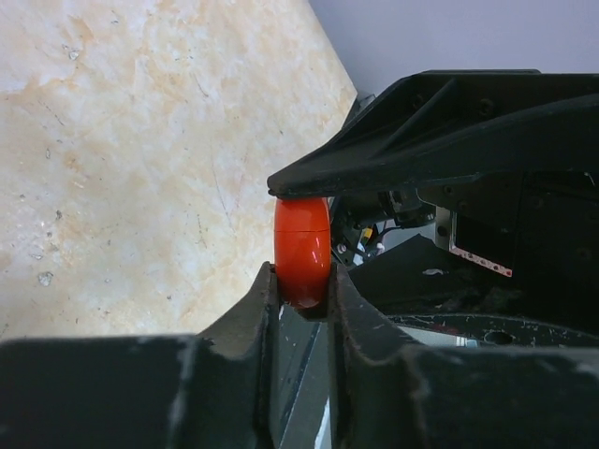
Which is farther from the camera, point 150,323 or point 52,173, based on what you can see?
point 150,323

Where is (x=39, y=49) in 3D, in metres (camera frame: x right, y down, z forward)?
(-0.188, -0.125, 0.257)

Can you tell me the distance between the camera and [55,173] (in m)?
0.25

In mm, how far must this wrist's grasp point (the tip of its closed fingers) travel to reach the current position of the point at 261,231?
259

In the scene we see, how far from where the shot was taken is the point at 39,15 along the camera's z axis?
0.859ft

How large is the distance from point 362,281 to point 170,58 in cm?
30.7

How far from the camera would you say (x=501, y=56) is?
0.63 meters

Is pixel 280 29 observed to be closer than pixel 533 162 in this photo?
No

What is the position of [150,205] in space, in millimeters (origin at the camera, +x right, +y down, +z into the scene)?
(-127, -16, 302)

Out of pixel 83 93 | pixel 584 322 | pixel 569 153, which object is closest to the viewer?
pixel 569 153

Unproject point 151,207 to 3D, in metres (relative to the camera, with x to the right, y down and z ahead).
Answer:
(-0.127, -0.015, 0.302)

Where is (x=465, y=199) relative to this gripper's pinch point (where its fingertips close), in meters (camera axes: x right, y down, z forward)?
(0.069, -0.030, 0.008)

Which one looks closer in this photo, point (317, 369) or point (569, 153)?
point (569, 153)

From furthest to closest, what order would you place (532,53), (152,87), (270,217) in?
(532,53) → (270,217) → (152,87)

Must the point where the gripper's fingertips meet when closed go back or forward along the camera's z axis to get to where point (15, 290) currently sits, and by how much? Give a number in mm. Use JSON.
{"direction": "forward", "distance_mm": 68}

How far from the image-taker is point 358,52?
0.69 m

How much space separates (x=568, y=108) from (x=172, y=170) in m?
0.30

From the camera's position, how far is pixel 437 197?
0.555 feet

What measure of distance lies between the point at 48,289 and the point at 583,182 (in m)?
0.29

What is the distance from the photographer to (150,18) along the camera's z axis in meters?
0.34

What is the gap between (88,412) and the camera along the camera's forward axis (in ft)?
0.10

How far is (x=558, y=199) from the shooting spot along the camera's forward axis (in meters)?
0.13

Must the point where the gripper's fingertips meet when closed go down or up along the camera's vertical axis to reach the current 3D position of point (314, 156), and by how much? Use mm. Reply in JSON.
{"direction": "up", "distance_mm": 44}

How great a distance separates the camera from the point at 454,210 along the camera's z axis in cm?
16.3

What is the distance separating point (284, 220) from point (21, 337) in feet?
0.64

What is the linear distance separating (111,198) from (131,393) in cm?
27.8
